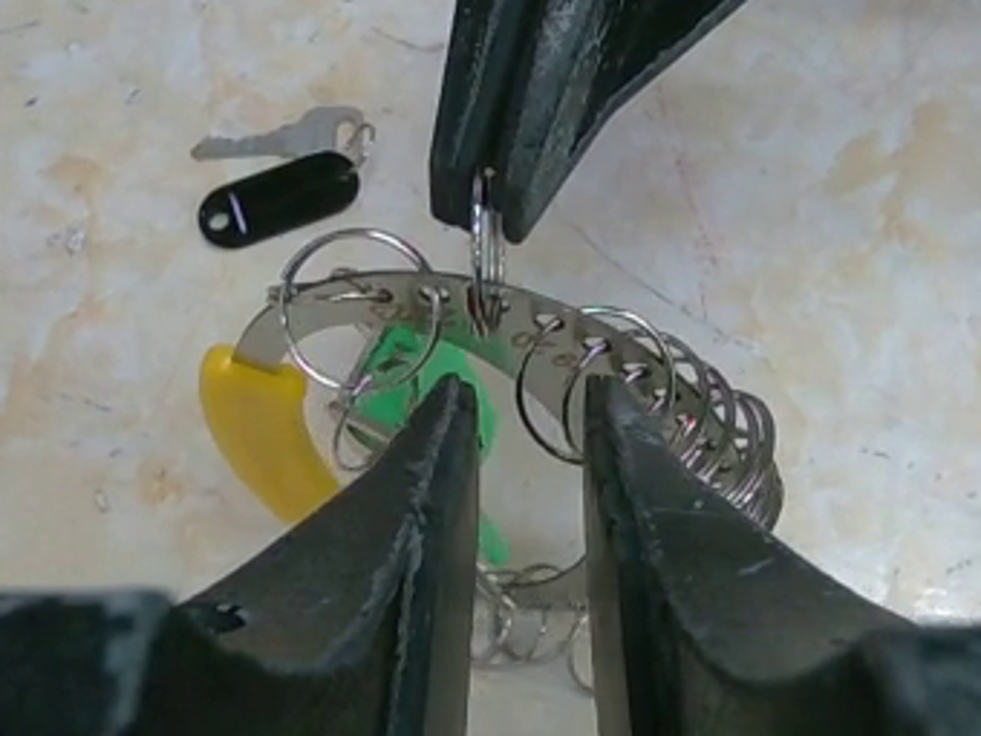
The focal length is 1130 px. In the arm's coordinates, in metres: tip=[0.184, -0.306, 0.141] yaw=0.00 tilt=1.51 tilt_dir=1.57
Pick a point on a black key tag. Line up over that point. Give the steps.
Black key tag: pixel (310, 189)
Going straight down, the gripper lands at: (597, 686)
Offset right in the image ≈ -0.080 m
Offset up in the image ≈ 0.142 m
Image right, in the arm's axes = (cos(yaw), sin(yaw)) = (cos(0.00), sin(0.00)) = (1.000, 0.000)
Image up, in the arm's axes = (-sin(yaw), cos(yaw)) = (0.000, 1.000)
Move = offset right · image right + offset up · image up = -0.080 · (1.000, 0.000) + 0.142 · (0.000, 1.000) = (-0.080, 0.142) m
New position = tip + move = (0.184, -0.306) + (-0.080, 0.142) = (0.104, -0.164) m
Distance to move = √((-0.080)² + 0.142²) = 0.163 m
Lined up already (within 0.02 m)? 0.163 ≥ 0.02, so no
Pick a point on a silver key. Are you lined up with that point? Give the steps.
Silver key: pixel (321, 131)
Going straight down, the gripper lands at: (597, 686)
Offset right in the image ≈ -0.079 m
Offset up in the image ≈ 0.167 m
Image right, in the arm's axes = (cos(yaw), sin(yaw)) = (cos(0.00), sin(0.00)) = (1.000, 0.000)
Image up, in the arm's axes = (-sin(yaw), cos(yaw)) = (0.000, 1.000)
Move = offset right · image right + offset up · image up = -0.079 · (1.000, 0.000) + 0.167 · (0.000, 1.000) = (-0.079, 0.167) m
New position = tip + move = (0.184, -0.306) + (-0.079, 0.167) = (0.105, -0.139) m
Distance to move = √((-0.079)² + 0.167²) = 0.185 m
Lined up (within 0.02 m)? 0.185 ≥ 0.02, so no
